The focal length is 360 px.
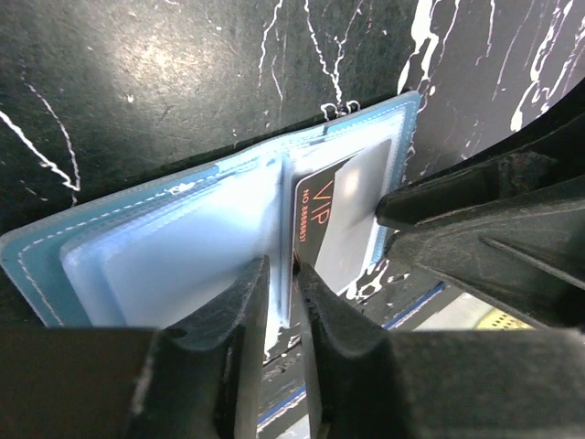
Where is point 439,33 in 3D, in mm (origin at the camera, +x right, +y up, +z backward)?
(63, 78, -146)

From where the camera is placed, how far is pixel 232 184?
0.360ft

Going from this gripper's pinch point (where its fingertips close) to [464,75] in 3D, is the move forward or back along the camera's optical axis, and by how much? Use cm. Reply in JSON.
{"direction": "forward", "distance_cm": 2.6}

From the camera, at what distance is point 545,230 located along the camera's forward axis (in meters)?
0.129

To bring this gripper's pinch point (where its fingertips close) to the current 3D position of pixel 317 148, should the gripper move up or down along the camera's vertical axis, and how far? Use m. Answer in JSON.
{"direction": "up", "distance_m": 0.044}

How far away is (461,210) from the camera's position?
136mm

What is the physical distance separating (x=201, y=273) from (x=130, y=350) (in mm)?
86

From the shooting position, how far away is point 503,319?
2.323ft

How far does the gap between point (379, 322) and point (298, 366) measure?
0.308 ft

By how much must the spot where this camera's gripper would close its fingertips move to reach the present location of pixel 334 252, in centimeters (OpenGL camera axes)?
(2.4, 0.5, -1.5)

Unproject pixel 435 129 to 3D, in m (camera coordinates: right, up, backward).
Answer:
(0.078, 0.048, -0.187)

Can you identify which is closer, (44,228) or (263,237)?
(44,228)

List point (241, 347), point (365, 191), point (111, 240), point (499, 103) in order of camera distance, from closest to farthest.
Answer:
point (241, 347), point (111, 240), point (365, 191), point (499, 103)

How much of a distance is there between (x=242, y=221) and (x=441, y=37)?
4.51 inches

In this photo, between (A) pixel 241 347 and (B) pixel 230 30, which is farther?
(B) pixel 230 30

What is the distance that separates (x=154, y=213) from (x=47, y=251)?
0.026 meters

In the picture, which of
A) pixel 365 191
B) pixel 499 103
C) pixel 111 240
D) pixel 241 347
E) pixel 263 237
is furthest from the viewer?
pixel 499 103

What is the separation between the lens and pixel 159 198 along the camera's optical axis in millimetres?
97

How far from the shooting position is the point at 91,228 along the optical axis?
88mm

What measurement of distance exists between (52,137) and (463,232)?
134mm

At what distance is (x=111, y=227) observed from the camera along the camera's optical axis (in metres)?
0.091

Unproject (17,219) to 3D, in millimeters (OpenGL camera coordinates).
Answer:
(-64, 1, -85)

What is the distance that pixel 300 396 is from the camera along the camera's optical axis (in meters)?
0.275

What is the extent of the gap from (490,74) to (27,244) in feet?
0.723

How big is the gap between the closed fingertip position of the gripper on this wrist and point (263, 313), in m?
0.033

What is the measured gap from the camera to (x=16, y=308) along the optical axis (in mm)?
97

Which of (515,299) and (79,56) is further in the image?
(515,299)
